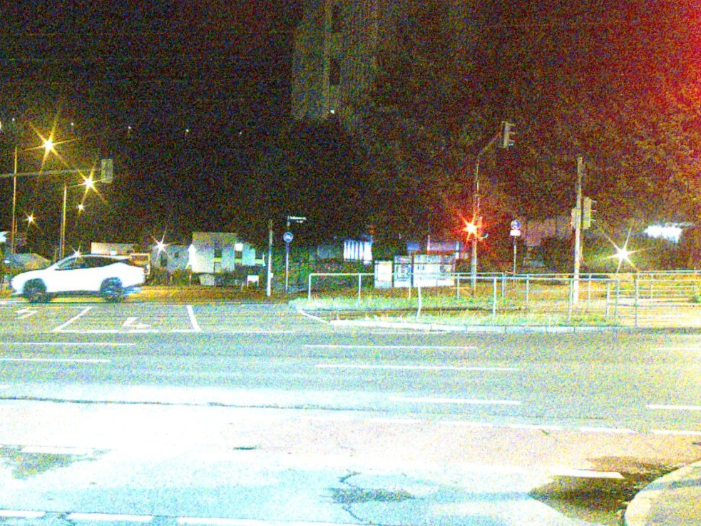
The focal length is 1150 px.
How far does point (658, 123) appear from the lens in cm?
5165

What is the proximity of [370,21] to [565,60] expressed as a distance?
1454cm

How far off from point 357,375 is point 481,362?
9.12 feet

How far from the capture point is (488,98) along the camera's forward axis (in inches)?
2227

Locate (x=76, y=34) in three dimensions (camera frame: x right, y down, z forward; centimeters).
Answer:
(-658, -523, 2723)

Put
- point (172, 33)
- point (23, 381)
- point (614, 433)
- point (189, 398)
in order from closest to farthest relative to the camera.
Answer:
point (614, 433), point (189, 398), point (23, 381), point (172, 33)

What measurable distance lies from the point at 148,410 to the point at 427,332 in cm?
1201

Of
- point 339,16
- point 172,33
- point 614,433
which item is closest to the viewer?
point 614,433

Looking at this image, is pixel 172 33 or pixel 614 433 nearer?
pixel 614 433

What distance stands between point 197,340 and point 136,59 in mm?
11891

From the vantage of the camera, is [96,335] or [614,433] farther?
[96,335]

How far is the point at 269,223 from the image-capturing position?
59.5m

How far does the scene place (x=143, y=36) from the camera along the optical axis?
27.3m

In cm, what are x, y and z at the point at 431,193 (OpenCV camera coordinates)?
(356, -297, 5171)

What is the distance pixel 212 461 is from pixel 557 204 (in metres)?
49.0

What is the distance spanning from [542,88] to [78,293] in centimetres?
2489

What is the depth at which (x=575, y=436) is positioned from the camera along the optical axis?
11040 mm

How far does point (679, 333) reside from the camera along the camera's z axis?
2305cm

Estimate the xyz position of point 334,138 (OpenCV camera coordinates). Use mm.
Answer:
(-817, -6141, 59366)

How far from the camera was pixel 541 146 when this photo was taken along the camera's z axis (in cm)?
5434

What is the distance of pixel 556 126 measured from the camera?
5340 centimetres

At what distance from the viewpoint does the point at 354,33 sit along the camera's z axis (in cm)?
7163

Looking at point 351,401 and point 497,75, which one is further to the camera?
point 497,75
